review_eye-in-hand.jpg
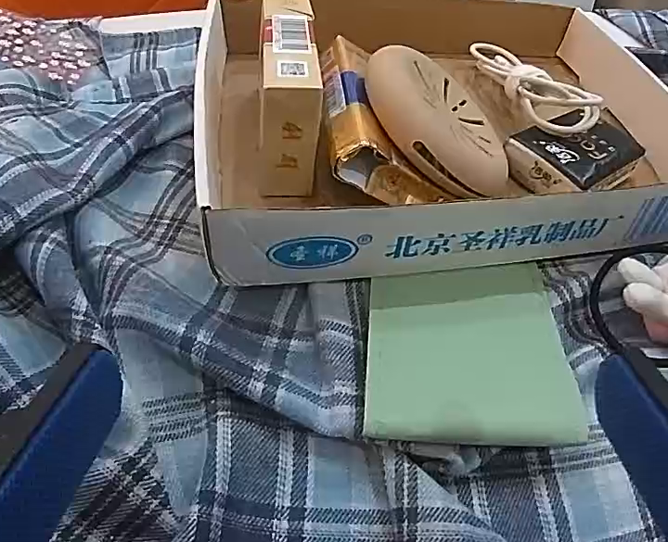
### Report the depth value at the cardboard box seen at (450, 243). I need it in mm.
204 mm

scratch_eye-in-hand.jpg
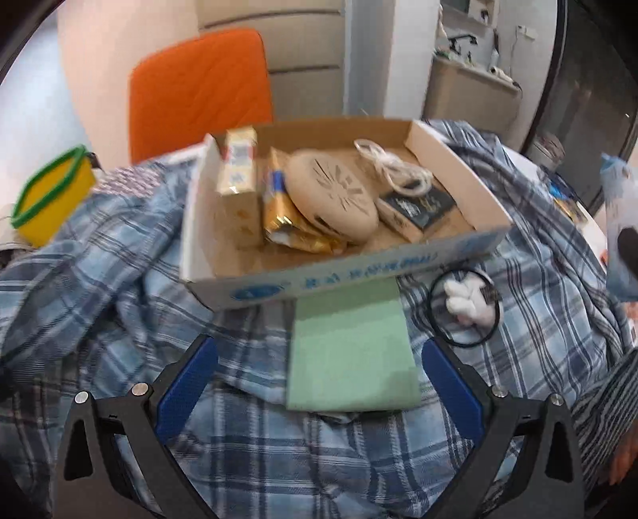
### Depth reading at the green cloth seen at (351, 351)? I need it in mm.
128 mm

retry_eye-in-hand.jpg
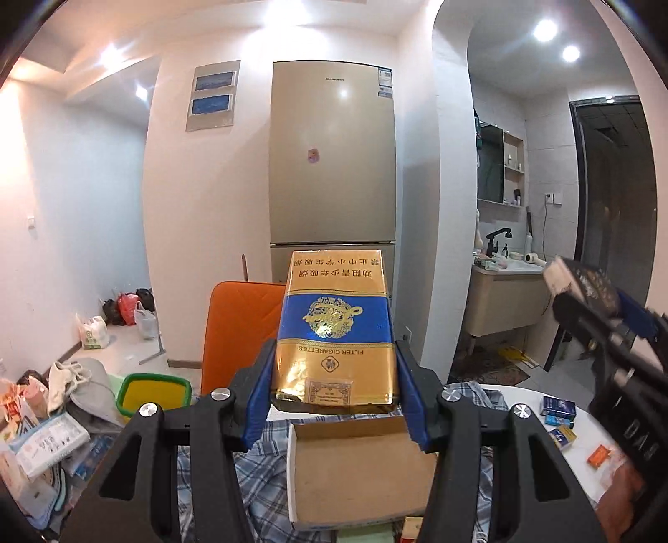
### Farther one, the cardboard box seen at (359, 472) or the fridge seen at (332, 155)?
the fridge

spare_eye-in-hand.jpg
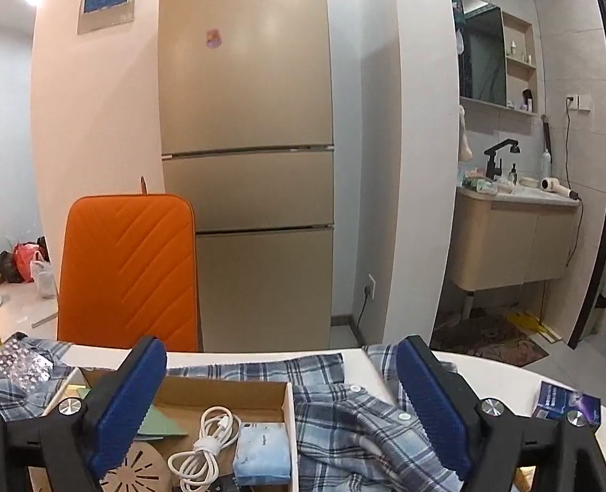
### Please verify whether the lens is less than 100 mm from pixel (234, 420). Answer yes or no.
no

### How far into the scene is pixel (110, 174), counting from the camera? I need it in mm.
1335 mm

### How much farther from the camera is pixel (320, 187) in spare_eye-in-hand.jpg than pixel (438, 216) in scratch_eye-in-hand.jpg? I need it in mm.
799 mm

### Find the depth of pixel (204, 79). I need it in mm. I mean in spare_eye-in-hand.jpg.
827 mm

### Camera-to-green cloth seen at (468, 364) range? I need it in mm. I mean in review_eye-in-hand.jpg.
179 mm

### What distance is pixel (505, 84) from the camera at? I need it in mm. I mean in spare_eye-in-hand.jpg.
1339 mm

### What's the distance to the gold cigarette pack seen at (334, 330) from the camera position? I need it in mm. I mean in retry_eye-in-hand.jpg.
108 mm

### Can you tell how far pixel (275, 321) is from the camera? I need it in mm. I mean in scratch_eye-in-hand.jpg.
147 mm

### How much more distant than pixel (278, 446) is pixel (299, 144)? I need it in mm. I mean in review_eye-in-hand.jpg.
49 mm

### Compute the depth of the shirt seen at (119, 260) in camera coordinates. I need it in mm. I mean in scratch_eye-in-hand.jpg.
143 mm

